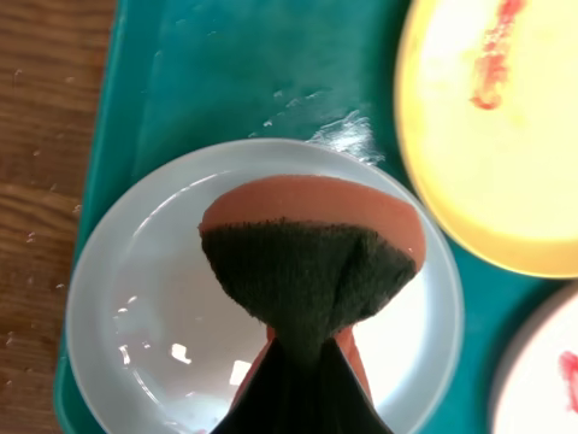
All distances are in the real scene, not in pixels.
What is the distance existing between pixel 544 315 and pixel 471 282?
0.042m

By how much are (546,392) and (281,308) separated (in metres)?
0.226

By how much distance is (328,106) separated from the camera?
187 millimetres

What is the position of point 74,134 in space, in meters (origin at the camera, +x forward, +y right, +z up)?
(0.187, -0.101, 0.039)

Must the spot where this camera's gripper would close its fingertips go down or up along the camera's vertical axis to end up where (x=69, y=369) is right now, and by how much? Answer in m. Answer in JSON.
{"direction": "down", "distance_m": 0.041}

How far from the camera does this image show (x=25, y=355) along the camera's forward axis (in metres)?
0.208

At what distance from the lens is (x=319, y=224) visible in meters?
0.080

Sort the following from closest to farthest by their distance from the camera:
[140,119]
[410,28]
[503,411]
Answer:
1. [410,28]
2. [140,119]
3. [503,411]

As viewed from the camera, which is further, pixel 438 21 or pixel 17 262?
pixel 17 262

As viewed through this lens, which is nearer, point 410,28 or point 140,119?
point 410,28

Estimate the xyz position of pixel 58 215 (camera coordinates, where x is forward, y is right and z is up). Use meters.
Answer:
(0.194, -0.113, 0.001)

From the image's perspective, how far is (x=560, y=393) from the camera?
0.742 ft

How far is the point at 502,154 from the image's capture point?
19.0 cm

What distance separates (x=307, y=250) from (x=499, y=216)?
0.520ft

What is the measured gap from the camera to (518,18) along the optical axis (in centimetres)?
17.3

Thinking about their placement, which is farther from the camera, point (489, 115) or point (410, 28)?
point (489, 115)

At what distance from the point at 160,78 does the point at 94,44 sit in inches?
1.31

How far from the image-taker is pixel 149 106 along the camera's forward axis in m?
0.184

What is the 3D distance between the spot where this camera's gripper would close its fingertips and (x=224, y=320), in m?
0.117

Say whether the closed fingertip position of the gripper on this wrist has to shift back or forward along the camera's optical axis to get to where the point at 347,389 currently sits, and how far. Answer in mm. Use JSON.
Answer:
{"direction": "back", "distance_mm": 29}

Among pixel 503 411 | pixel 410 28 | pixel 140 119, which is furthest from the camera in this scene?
pixel 503 411

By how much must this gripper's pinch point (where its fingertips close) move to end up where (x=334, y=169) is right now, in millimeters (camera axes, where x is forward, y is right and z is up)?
(84, 19, 56)

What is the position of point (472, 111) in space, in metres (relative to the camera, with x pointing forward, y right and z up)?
(0.184, 0.088, 0.050)

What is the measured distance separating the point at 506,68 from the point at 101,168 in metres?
0.192

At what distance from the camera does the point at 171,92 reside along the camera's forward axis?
18.3 cm

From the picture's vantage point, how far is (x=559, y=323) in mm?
197
